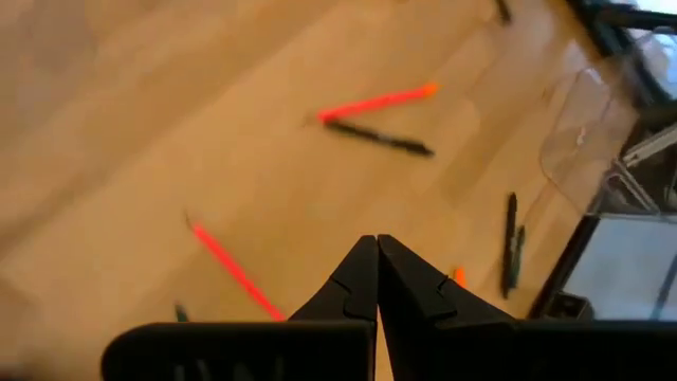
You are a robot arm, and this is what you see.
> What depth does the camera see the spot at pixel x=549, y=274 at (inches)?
19.7 in
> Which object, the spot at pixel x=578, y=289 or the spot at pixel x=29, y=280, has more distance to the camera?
the spot at pixel x=578, y=289
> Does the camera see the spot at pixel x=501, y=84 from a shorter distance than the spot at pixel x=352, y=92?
no
